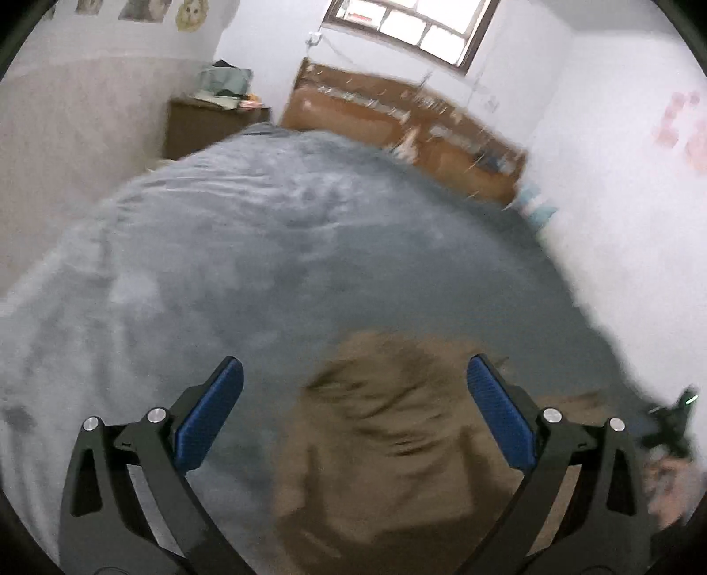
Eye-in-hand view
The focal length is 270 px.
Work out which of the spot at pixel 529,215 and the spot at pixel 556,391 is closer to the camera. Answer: the spot at pixel 556,391
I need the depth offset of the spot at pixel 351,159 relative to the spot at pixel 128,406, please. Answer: 1.02 m
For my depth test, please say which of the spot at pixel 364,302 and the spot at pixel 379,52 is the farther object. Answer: the spot at pixel 379,52
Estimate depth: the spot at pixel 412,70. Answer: 1.32 m
